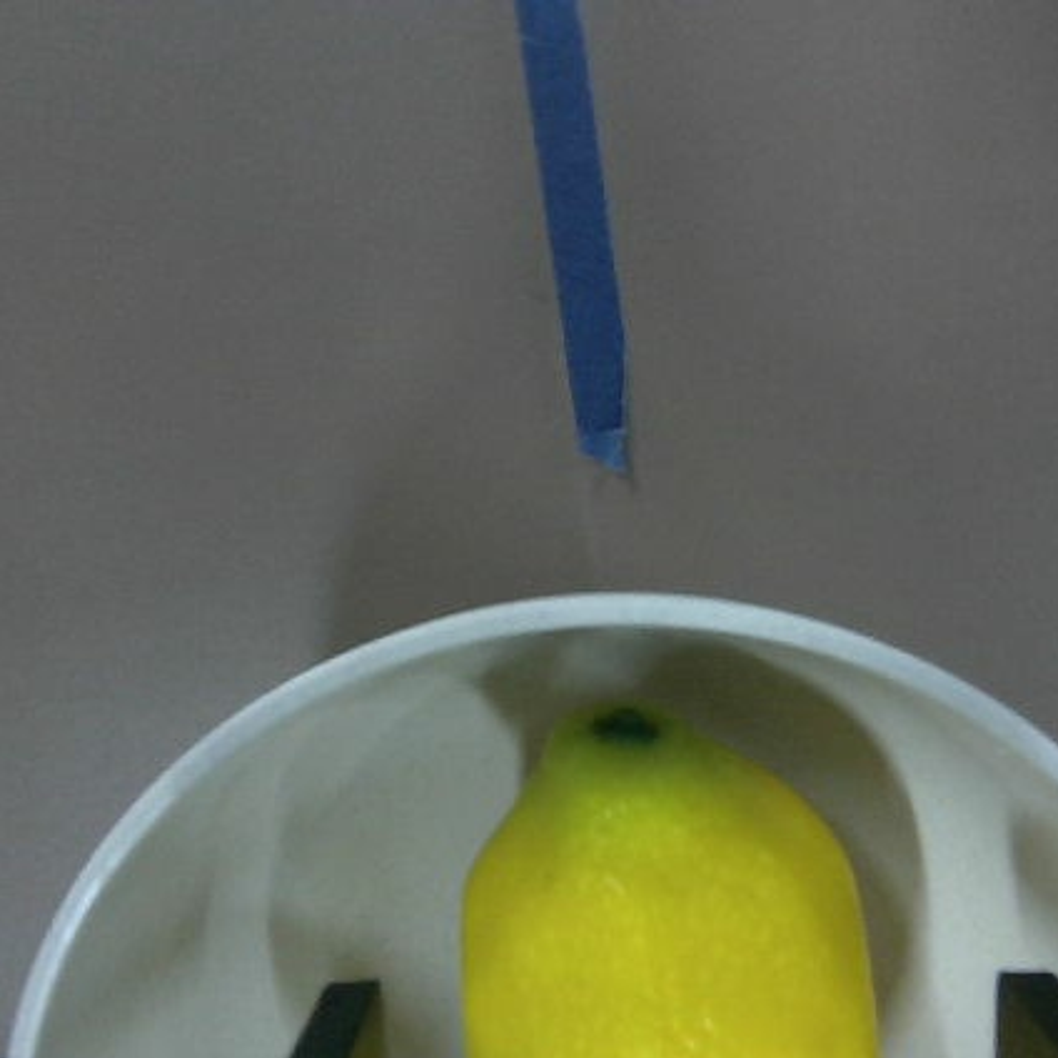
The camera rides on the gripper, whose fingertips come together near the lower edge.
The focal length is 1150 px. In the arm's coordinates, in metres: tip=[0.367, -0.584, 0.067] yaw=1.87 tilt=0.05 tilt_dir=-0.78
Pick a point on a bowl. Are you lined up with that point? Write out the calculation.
Bowl: at (298, 854)
Spot straight below the gripper: (687, 1024)
Gap right in the picture ≈ -0.064 m
Gap up in the picture ≈ 0.014 m
Picture right, in the arm's axes = (cos(yaw), sin(yaw)) = (cos(1.87), sin(1.87)) = (-0.295, 0.956)
Picture up, in the arm's axes = (-sin(yaw), cos(yaw)) = (-0.956, -0.295)
Move = gap right * picture right + gap up * picture up = -0.064 * (-0.295, 0.956) + 0.014 * (-0.956, -0.295) = (0.005, -0.065) m
New position = tip + move = (0.367, -0.584) + (0.005, -0.065) = (0.372, -0.649) m
Distance to move = sqrt(0.005^2 + (-0.065)^2) = 0.065 m
Lined up (within 0.02 m)? 0.065 >= 0.02, so no
